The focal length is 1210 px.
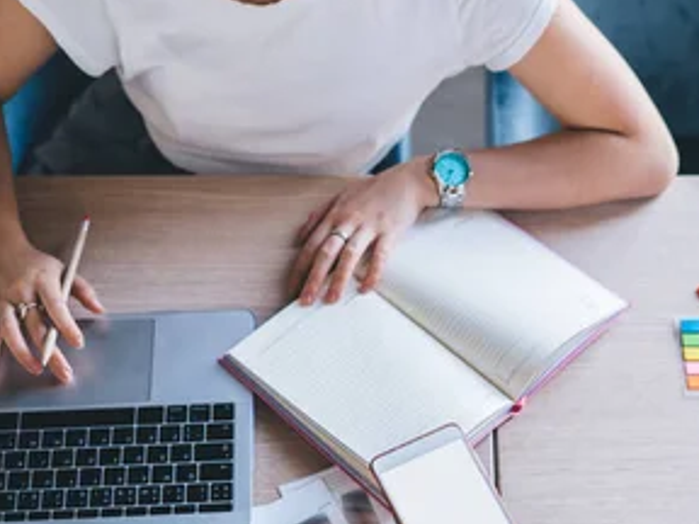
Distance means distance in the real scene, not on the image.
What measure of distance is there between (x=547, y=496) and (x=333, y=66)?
580 mm

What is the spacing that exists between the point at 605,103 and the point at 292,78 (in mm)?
372

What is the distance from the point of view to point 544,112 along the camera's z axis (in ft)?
5.72

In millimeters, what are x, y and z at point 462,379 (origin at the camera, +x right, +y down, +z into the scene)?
(117, 122, 1244)

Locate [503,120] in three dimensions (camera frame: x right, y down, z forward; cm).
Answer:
(21, -20, 168)

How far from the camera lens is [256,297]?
4.45ft

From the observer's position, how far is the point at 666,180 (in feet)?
4.66

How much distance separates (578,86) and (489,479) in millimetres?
502

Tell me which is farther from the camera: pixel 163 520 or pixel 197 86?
pixel 197 86

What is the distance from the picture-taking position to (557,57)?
1398 mm

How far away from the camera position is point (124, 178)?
57.6 inches

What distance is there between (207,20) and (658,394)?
65 cm

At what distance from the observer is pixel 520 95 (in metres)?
1.71

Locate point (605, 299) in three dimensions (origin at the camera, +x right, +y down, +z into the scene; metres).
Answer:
(0.28, 0.04, 1.31)

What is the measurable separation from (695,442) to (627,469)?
8cm

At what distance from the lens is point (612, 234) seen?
140 cm

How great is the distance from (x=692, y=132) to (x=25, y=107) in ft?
3.17

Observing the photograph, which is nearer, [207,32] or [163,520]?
[163,520]

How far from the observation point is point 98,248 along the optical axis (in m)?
1.40

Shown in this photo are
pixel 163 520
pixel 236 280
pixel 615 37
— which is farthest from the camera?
pixel 615 37

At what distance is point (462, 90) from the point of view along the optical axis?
100 inches

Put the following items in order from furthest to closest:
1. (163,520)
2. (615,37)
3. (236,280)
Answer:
1. (615,37)
2. (236,280)
3. (163,520)
